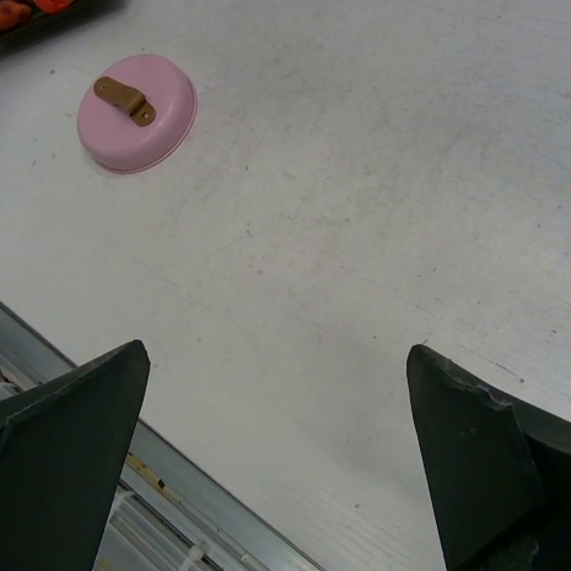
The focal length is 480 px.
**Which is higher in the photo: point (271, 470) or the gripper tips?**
the gripper tips

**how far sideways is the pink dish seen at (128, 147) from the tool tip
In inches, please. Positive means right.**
-5.3

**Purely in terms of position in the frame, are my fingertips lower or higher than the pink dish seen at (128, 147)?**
lower

